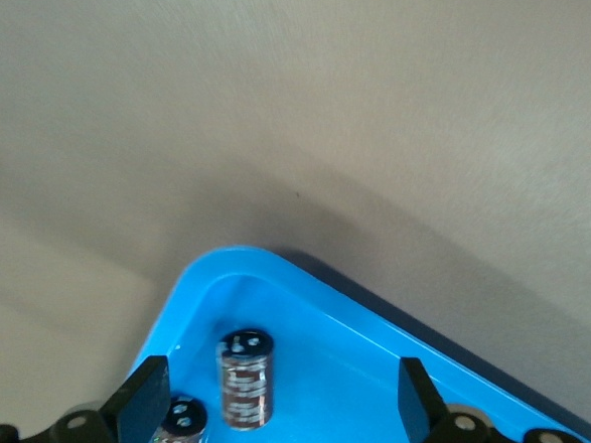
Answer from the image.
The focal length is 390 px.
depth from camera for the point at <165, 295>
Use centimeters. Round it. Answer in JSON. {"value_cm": 22}
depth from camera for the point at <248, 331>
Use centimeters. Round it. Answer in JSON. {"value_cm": 21}
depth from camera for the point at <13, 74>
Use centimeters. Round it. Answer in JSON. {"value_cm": 20}
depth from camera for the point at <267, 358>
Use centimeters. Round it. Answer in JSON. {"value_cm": 19}
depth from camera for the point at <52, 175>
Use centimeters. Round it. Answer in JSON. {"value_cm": 21}
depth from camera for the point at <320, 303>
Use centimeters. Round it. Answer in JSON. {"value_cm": 18}
